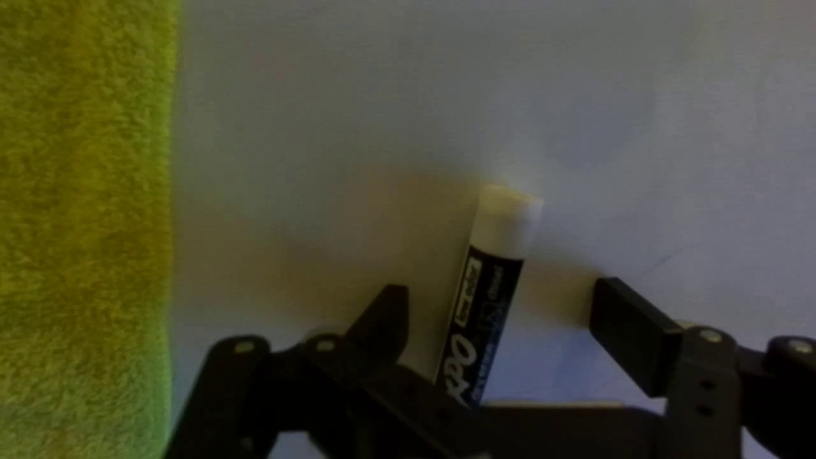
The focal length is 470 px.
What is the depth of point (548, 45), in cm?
13.8
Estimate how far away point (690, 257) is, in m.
0.163
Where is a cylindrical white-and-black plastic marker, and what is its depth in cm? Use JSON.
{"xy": [508, 215], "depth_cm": 14.0}
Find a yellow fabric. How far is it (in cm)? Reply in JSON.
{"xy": [86, 48], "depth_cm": 12.6}
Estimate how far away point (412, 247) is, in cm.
15.3
